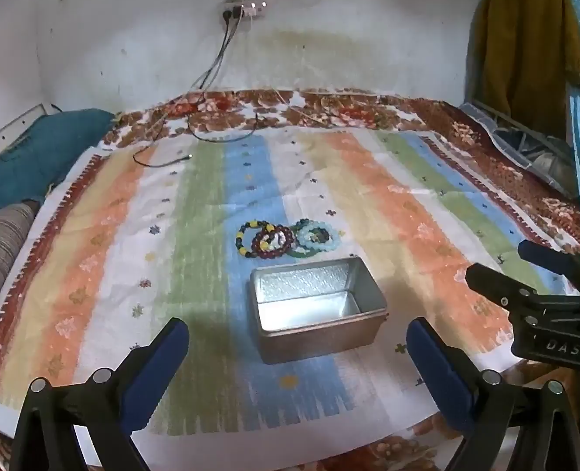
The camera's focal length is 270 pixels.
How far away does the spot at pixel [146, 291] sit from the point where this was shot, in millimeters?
Around 347 mm

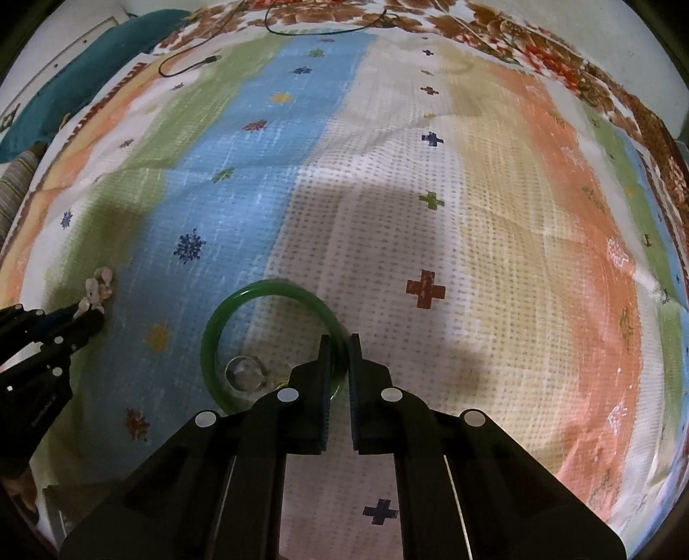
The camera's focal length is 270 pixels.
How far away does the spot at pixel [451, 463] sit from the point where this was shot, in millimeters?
Around 60 mm

